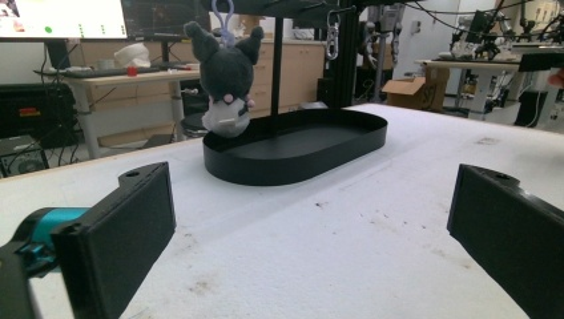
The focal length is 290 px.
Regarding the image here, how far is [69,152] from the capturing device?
7.291 feet

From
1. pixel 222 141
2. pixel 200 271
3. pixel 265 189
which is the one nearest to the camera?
pixel 200 271

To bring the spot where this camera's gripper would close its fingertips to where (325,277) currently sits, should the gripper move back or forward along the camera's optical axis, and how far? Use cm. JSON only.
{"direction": "forward", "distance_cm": 6.9}

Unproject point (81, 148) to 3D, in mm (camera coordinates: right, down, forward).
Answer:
(-1626, -92, 2323)

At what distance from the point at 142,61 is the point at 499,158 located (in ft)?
5.805

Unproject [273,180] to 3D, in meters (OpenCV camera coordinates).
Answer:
(-0.009, 0.021, 0.297)

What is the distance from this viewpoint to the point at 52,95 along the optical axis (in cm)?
215.3

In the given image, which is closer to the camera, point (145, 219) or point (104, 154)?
point (145, 219)

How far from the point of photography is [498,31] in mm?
1981

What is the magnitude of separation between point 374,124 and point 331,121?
7.8cm

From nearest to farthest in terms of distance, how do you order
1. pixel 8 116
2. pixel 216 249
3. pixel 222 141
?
1. pixel 216 249
2. pixel 222 141
3. pixel 8 116

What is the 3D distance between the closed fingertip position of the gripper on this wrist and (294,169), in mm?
187

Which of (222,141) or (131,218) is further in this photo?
(222,141)

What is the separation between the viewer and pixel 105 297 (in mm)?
59

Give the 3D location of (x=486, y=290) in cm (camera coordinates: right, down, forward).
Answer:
(12.3, 7.9, 17.3)

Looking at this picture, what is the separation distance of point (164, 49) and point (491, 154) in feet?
6.442

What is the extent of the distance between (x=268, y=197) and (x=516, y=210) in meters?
0.220

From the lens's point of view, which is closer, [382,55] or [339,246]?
[339,246]

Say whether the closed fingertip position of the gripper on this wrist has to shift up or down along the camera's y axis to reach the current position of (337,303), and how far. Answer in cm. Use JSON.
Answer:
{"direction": "down", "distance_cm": 7.4}

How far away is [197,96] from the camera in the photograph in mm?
2583

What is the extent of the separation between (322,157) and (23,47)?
113.74 inches

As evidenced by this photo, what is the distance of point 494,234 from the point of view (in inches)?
2.99

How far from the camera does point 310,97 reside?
3519 mm

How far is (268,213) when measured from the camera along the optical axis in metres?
0.250

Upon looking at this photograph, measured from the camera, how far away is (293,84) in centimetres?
330.1

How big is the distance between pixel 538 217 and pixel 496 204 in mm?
12

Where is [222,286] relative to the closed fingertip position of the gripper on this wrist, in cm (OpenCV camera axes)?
(-4.6, 6.9, 6.1)
